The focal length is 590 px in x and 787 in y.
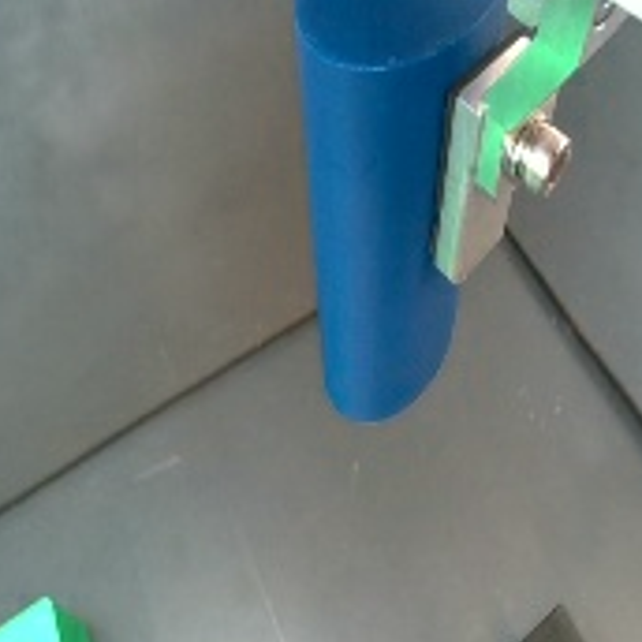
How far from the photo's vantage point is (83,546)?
36.0cm

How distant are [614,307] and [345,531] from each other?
0.699 ft

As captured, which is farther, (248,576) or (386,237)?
(248,576)

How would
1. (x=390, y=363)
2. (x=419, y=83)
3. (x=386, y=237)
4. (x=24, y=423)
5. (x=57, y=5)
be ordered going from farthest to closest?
(x=24, y=423)
(x=57, y=5)
(x=390, y=363)
(x=386, y=237)
(x=419, y=83)

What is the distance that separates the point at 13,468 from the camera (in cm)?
36.5

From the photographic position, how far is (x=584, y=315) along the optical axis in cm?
39.8

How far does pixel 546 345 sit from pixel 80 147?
1.044 feet

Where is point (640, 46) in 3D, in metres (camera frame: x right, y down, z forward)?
(0.213, -0.138, 0.370)

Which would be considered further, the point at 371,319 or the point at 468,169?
the point at 371,319

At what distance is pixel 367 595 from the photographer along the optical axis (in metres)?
0.34

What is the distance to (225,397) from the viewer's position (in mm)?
398

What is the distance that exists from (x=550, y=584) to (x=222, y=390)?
0.742 feet

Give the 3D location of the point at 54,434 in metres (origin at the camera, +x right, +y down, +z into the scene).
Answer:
(-0.162, 0.052, 0.370)

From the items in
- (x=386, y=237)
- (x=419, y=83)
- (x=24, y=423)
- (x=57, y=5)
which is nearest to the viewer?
(x=419, y=83)

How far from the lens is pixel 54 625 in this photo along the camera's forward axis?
295 mm

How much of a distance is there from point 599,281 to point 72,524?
1.186 feet

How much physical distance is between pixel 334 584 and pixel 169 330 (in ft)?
0.52

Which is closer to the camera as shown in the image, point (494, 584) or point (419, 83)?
point (419, 83)

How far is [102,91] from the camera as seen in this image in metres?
0.35

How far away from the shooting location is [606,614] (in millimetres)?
329

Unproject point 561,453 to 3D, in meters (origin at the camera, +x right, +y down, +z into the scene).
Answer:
(0.157, 0.065, 0.371)

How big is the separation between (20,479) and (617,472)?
372 millimetres

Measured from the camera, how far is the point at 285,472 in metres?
0.38
